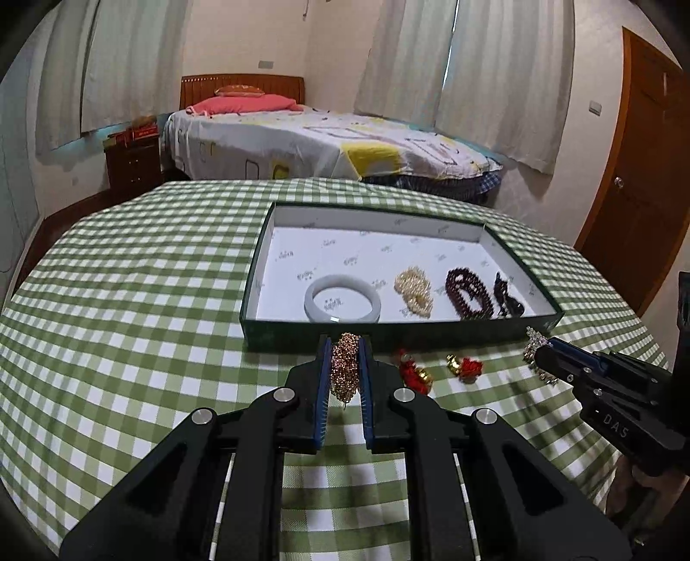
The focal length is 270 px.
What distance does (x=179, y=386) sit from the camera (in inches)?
5.93

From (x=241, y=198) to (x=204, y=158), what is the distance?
39.61 inches

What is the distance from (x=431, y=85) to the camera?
1440mm

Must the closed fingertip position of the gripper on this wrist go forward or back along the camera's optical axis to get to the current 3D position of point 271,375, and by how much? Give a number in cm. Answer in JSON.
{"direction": "forward", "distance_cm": 4.5}

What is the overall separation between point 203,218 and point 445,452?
39.5 cm

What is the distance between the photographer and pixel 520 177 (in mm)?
1379

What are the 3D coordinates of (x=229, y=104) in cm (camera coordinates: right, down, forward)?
(-87.3, -131.8, 155.7)

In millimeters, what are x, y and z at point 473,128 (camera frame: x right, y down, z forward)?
(848, -988, 1405)

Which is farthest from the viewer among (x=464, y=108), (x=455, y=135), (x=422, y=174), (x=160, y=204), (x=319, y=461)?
(x=455, y=135)

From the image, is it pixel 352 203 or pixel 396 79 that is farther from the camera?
pixel 396 79

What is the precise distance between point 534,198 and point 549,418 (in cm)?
174.0

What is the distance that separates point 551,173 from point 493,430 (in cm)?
185.9

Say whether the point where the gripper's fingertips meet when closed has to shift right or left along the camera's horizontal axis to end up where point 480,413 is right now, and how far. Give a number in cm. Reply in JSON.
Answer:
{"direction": "right", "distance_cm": 4.0}

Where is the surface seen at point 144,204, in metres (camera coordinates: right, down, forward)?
(-0.363, -0.134, 0.367)

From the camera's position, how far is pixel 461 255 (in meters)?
0.352

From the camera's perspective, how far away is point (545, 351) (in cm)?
14.8

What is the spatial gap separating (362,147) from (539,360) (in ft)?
1.995

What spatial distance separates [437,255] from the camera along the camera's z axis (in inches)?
13.38

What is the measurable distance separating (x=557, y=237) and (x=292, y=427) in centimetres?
193.5

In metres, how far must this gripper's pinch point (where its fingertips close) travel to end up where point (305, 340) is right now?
0.062

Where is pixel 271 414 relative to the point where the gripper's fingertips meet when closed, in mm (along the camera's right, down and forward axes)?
(-20, 4, -64)

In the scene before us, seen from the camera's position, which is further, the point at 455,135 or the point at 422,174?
the point at 455,135

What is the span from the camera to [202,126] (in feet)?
3.577

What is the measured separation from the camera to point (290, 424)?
66mm

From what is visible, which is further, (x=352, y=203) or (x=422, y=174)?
(x=422, y=174)

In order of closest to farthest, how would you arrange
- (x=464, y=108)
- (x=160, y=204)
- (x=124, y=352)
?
1. (x=124, y=352)
2. (x=160, y=204)
3. (x=464, y=108)

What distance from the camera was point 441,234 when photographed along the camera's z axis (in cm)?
38.5
